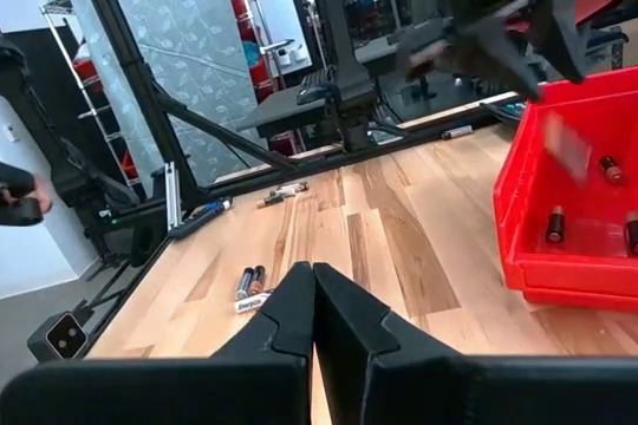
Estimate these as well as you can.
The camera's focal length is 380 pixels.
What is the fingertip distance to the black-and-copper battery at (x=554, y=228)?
34.8 centimetres.
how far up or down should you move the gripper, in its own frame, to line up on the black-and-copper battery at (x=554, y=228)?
8.4 centimetres down.
